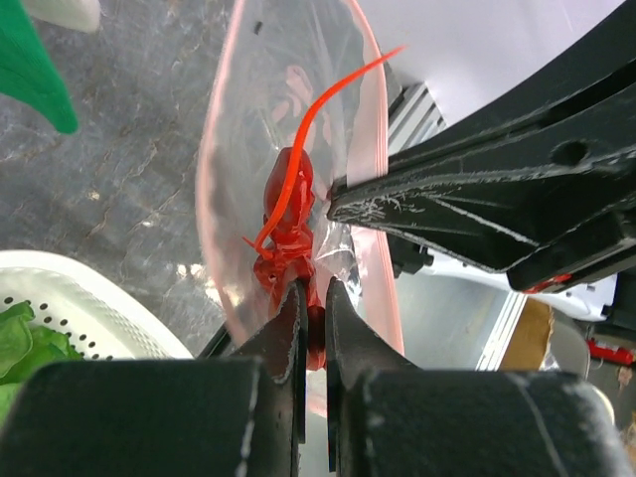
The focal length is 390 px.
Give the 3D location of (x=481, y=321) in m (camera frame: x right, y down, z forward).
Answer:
(0.328, 0.169, 0.806)

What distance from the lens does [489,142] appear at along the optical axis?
12.9cm

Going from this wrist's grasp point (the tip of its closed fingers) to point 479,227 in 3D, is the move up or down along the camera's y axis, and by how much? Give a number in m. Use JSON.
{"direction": "up", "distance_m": 0.024}

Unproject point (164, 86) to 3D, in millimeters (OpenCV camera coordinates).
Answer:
(-160, -154, 388)

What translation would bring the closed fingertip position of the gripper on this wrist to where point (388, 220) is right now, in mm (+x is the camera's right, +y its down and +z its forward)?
(27, -26, 3)

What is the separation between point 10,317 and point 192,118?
0.797 feet

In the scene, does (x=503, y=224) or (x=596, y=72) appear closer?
(x=596, y=72)

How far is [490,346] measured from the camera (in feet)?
2.724

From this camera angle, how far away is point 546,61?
0.515 meters

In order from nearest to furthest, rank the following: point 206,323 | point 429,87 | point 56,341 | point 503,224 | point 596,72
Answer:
point 596,72, point 503,224, point 56,341, point 206,323, point 429,87

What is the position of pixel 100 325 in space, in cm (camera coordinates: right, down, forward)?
(-20.1, 7.7, 34.8)

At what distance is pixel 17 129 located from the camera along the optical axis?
12.46 inches

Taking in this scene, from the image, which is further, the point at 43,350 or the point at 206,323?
the point at 206,323

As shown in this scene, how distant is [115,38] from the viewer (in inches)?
14.11

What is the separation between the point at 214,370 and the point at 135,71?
1.365ft

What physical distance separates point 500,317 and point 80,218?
813 millimetres

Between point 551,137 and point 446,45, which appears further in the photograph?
point 446,45

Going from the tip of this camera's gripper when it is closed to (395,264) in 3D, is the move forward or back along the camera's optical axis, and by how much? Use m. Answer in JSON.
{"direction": "forward", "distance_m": 0.277}

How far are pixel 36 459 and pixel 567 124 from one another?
0.454 feet

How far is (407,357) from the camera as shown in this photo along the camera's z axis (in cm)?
65.9

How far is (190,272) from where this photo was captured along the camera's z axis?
415 millimetres

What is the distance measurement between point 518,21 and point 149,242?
521 millimetres

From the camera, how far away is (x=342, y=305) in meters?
0.115

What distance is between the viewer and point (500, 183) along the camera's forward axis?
0.445 feet

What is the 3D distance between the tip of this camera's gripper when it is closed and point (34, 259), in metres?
0.221

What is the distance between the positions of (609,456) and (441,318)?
72.4 cm

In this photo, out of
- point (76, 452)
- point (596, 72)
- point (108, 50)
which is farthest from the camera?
point (108, 50)
